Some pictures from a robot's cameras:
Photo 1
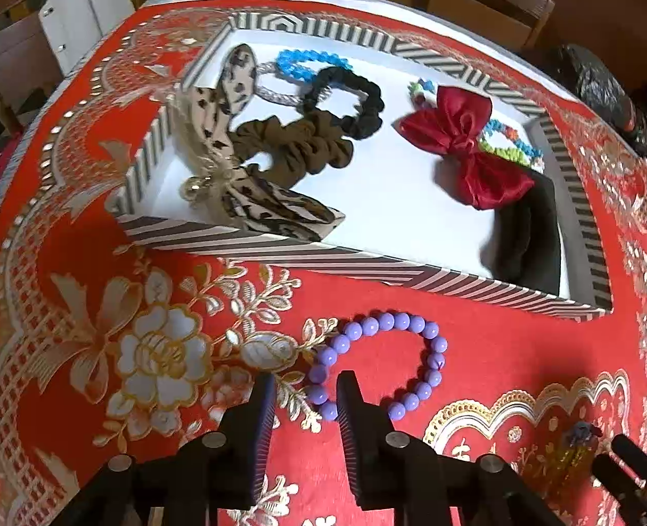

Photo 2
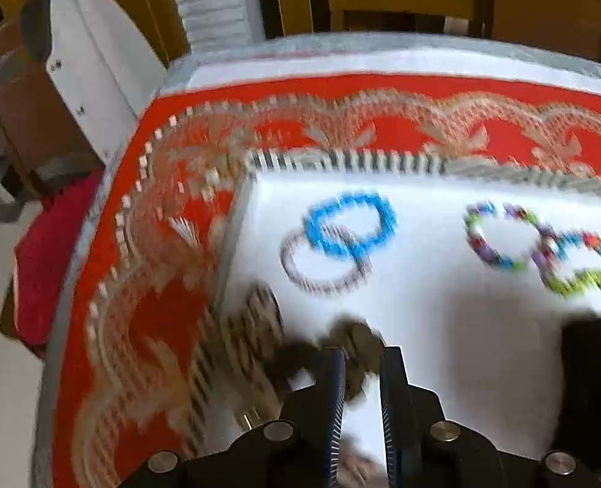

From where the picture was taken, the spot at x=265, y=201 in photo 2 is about 29.7 cm away.
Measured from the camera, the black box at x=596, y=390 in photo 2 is 16.3 cm away.
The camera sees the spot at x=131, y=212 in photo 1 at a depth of 13.2 cm.
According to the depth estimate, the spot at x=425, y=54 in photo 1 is 23.7 cm from the camera.
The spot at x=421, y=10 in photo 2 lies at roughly 72.1 cm from the camera.
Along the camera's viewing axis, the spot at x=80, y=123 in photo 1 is 17.7 cm out.
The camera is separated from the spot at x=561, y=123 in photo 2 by 31.5 cm.
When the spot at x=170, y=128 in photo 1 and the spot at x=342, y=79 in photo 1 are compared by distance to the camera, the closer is the spot at x=170, y=128 in photo 1.
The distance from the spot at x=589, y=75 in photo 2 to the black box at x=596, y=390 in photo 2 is 43.7 cm.
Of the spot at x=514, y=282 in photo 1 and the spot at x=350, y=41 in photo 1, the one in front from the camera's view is the spot at x=514, y=282 in photo 1.
